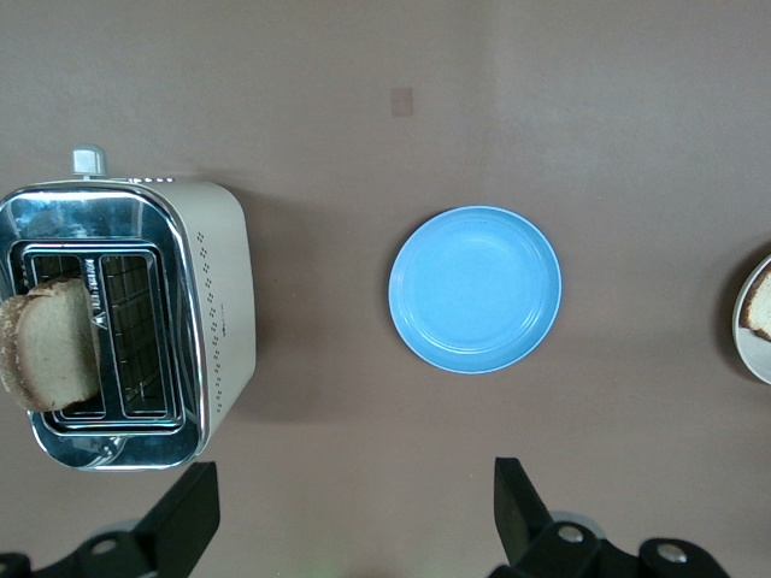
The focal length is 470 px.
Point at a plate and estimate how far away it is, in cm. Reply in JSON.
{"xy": [475, 285], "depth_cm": 55.1}
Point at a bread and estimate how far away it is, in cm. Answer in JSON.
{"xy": [49, 367], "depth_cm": 35.5}
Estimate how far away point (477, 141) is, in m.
0.516
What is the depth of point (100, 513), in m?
0.626
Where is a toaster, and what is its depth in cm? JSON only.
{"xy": [157, 247], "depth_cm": 35.7}
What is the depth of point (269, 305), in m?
0.557
